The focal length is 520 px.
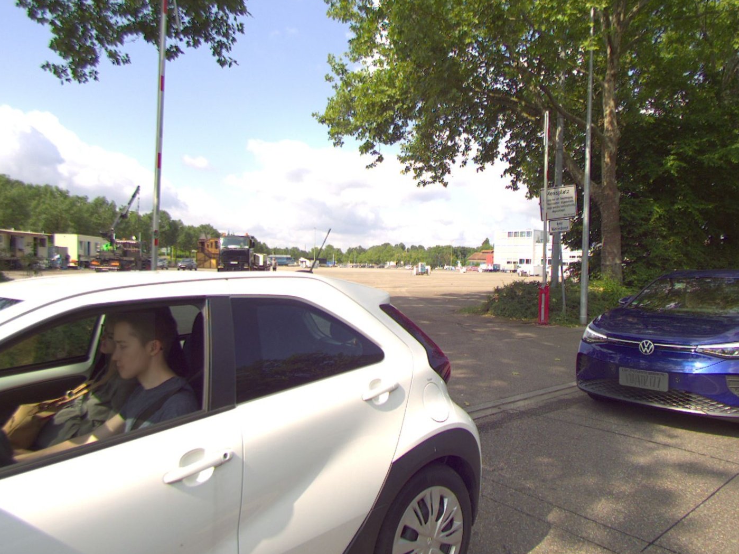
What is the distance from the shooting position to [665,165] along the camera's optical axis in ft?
56.0

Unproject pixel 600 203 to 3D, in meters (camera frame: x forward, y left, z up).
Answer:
(17.18, -7.63, 2.34)

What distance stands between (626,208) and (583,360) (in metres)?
13.1

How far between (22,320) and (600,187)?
59.1ft

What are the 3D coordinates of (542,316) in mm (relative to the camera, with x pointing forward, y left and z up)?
(13065, -4352, -942)

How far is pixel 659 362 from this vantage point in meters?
5.06

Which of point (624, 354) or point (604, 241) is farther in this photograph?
point (604, 241)

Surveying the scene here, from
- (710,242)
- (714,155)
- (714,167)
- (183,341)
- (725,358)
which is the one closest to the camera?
(183,341)

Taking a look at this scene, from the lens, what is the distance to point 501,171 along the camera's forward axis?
836 inches

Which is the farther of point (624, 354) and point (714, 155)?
point (714, 155)

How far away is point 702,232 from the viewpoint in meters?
21.1

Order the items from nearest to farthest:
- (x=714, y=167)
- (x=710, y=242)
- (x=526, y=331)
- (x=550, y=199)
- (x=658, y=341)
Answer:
(x=658, y=341) → (x=526, y=331) → (x=550, y=199) → (x=714, y=167) → (x=710, y=242)

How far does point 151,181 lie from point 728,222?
24.8 metres

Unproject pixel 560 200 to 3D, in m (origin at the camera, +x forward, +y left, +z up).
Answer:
(13.36, -4.89, 1.87)

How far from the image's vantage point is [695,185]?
20676 mm

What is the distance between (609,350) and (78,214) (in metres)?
70.3

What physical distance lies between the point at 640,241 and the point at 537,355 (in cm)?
1138

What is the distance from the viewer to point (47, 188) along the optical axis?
6420cm

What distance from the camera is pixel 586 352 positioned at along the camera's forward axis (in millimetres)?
5833

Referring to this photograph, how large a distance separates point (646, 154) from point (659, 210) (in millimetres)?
1928

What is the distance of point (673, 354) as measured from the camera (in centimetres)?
502

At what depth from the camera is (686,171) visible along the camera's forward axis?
18.0 m

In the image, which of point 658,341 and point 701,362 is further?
point 658,341
